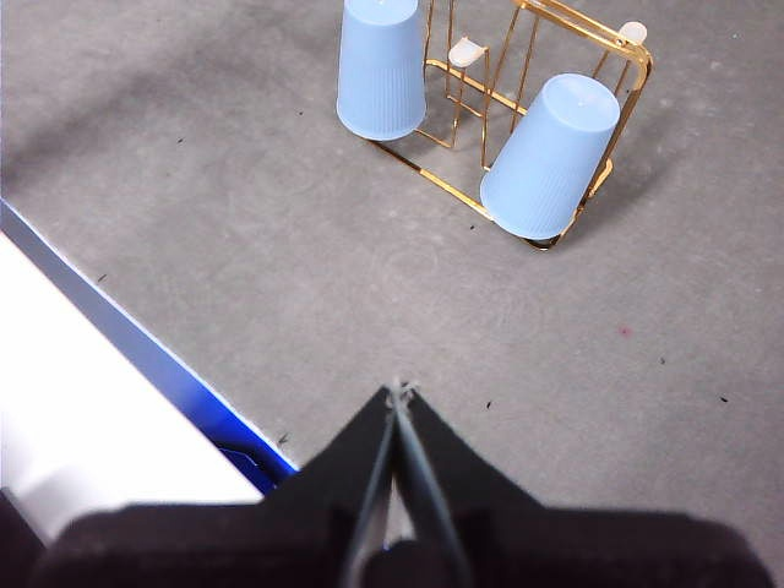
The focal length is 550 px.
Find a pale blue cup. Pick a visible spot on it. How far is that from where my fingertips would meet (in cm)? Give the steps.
Where the fingertips would meet: at (401, 398), depth ≈ 13.4 cm
Pale blue cup: at (382, 37), depth ≈ 41.0 cm
Ahead = object depth - fingertip depth = 41.0 - 13.4 = 27.6 cm
Right of the fingertips ≈ -1.4 cm
Down from the fingertips ≈ -21.5 cm
Total distance = sqrt(ahead^2 + right^2 + down^2) = sqrt(27.6^2 + (-1.4)^2 + (-21.5)^2) = 35.0 cm
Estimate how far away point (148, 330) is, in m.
0.454
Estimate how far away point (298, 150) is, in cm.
53.7
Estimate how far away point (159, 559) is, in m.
0.052
